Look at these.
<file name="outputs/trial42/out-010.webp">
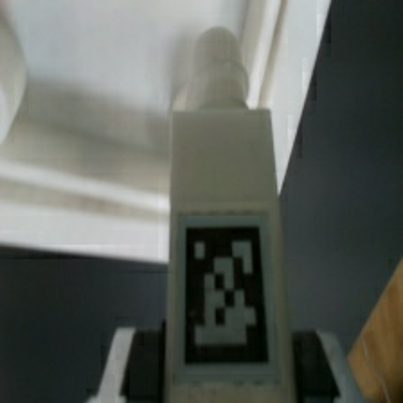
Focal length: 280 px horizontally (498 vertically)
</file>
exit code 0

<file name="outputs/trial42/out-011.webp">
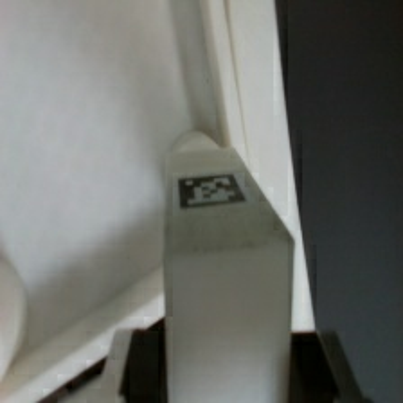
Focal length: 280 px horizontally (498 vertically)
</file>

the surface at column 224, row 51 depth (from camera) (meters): 0.127
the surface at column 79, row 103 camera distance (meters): 0.148
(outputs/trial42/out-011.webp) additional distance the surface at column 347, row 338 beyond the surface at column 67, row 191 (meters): 0.031
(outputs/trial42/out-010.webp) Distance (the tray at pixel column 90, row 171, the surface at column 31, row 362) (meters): 0.164
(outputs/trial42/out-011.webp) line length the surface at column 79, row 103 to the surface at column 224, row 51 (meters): 0.077
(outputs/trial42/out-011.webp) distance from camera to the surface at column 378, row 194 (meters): 0.176
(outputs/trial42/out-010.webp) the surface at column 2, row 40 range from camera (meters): 0.148
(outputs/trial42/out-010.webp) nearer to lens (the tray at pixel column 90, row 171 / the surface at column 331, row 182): tray at pixel column 90, row 171
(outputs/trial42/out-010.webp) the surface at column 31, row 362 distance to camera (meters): 0.262
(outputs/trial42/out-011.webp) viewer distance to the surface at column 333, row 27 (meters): 0.162
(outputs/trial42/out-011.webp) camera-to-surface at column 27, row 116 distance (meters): 0.146
